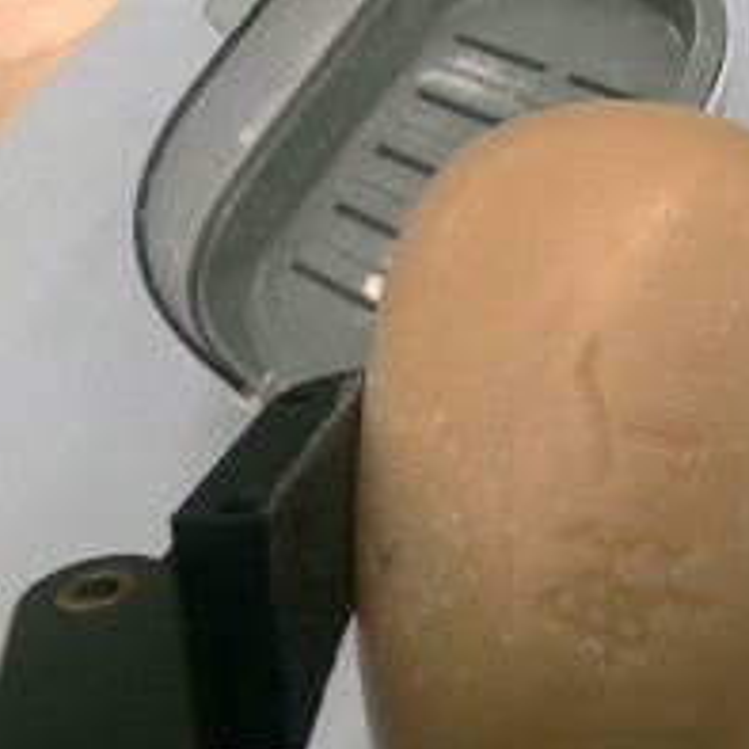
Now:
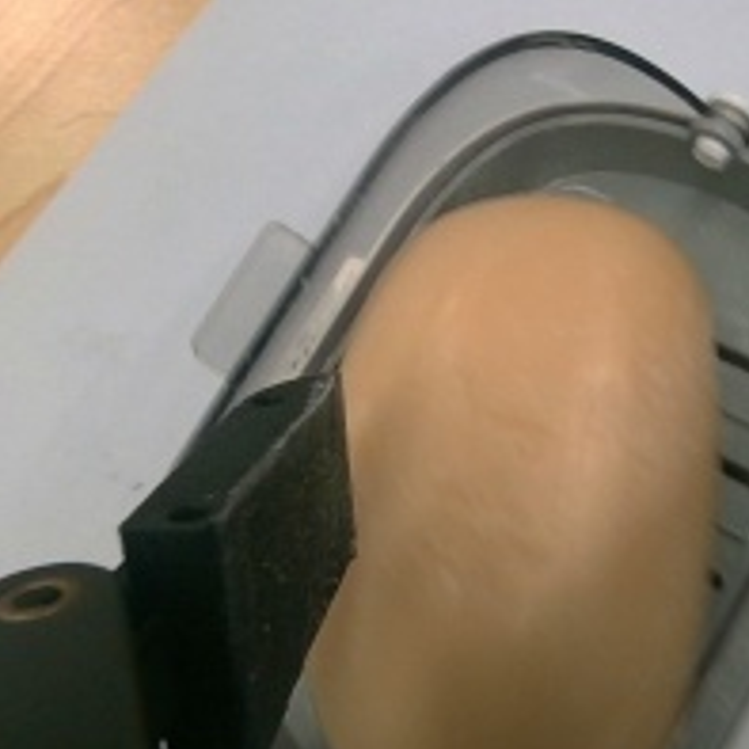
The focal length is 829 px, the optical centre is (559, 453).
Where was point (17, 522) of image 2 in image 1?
[61, 254]
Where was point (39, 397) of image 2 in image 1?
[86, 161]
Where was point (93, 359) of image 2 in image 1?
[130, 134]
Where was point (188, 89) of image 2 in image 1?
out of view
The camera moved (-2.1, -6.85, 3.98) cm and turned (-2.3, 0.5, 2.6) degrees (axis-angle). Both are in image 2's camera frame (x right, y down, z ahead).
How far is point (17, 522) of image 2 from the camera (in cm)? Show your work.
In image 1: (61, 254)
Lens distortion: small
Without the rotation = (61, 254) rotated by (2.3, -0.5, -2.6) degrees = (37, 241)
Shift in y = 241 - 522 = -281 px
Pixels from centre = 241 - 453 = -212 px
Depth = (focal length · move down - pixels from centre · move ahead) / shift = (829 · (-6.85) - (-212) · 3.98) / (-281) = (-5678.65 - (-843.76)) / (-281) = -4834.89 / (-281) = 17.2 cm
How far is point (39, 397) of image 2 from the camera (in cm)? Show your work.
In image 1: (86, 161)
Lens distortion: small
Without the rotation = (86, 161) rotated by (2.3, -0.5, -2.6) degrees = (56, 144)
Shift in y = 144 - 397 = -253 px
Pixels from centre = 144 - 453 = -309 px
Depth = (focal length · move down - pixels from centre · move ahead) / shift = (829 · (-6.85) - (-309) · 3.98) / (-253) = (-5678.65 - (-1229.82)) / (-253) = -4448.83 / (-253) = 17.6 cm
